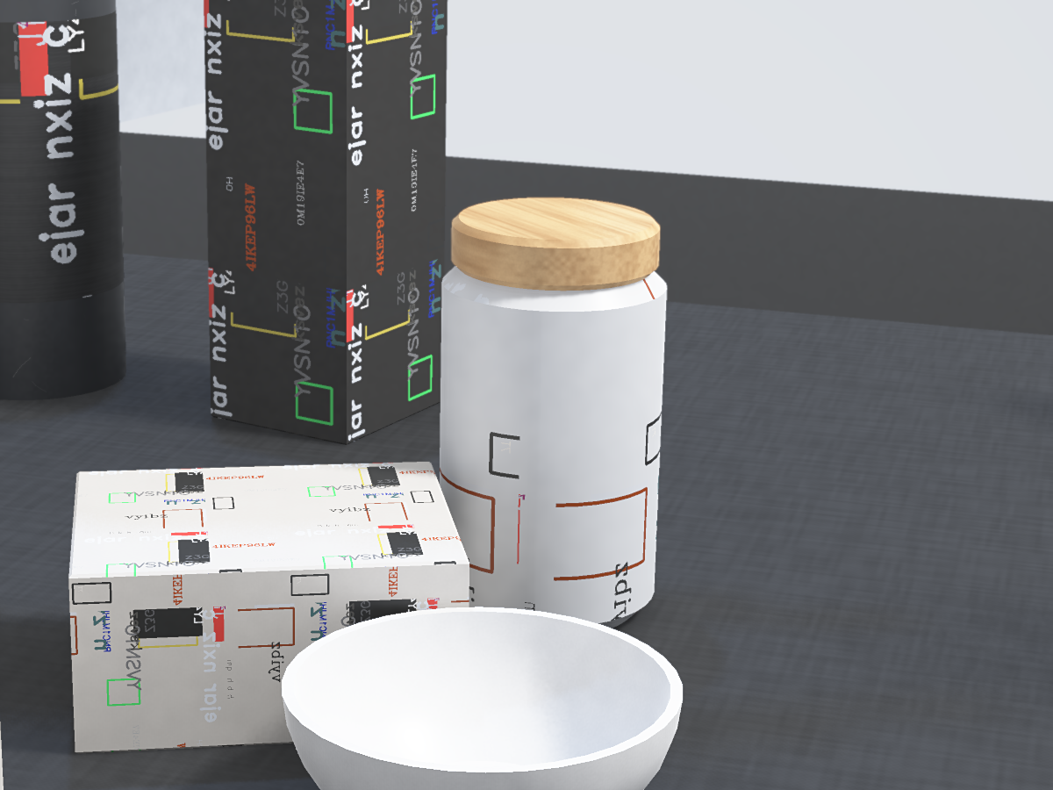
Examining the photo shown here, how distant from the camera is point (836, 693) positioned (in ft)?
2.16

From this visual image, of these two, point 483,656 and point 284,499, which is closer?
point 483,656

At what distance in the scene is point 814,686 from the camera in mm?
661

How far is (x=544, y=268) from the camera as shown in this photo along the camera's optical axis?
65.5cm

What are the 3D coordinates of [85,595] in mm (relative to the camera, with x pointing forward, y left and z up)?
(595, 115, -52)

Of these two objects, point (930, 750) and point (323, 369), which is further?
point (323, 369)

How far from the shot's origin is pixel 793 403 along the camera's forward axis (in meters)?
0.93

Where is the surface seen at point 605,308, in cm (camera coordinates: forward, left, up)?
(65.9, -2.3, 2.5)

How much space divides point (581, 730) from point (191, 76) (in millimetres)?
5453

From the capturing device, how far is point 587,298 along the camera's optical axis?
25.94 inches

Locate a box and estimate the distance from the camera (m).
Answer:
(238, 589), 0.601 m

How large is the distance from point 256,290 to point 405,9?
0.395ft

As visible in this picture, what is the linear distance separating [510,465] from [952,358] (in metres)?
0.38

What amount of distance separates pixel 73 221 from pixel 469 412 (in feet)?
0.94

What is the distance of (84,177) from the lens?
898 mm

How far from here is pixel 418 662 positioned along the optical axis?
1.993 feet

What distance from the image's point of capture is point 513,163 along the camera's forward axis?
527.6 centimetres

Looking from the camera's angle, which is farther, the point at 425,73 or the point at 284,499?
the point at 425,73
